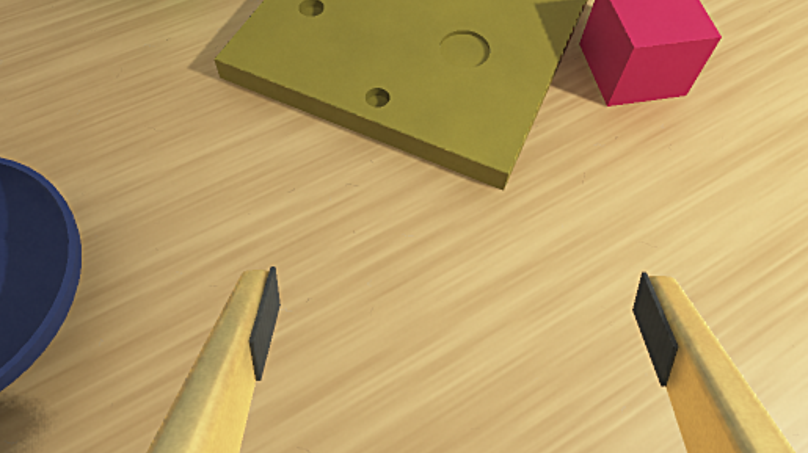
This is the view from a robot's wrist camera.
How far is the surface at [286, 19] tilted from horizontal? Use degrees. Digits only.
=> 0
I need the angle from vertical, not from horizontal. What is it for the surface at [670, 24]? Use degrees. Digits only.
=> 90
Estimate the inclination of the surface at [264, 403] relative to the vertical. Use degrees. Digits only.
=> 90
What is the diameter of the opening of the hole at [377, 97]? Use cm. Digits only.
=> 1.4
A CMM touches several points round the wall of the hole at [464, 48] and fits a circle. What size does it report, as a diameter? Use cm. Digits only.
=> 3.1
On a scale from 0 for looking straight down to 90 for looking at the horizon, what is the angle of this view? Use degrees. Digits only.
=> 28
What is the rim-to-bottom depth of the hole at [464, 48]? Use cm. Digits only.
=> 0.3
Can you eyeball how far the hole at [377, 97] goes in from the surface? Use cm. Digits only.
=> 0.7
